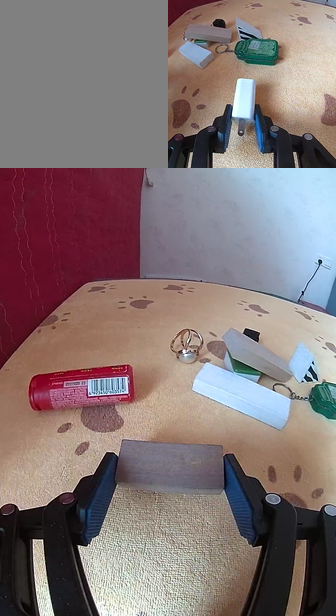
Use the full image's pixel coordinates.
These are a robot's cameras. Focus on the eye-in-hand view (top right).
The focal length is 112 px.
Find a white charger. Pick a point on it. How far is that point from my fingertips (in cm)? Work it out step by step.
Where the fingertips would meet: at (244, 109), depth ≈ 12.9 cm
White charger: at (244, 98), depth ≈ 10.9 cm
Ahead = object depth - fingertip depth = 10.9 - 12.9 = -2.0 cm
Right of the fingertips ≈ 0.0 cm
Down from the fingertips ≈ -1.8 cm
Distance = √(ahead² + right² + down²) = √((-2.0)² + 0.0² + (-1.8)²) = 2.7 cm
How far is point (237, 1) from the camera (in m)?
0.37
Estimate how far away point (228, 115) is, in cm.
9.6
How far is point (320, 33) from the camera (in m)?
0.20
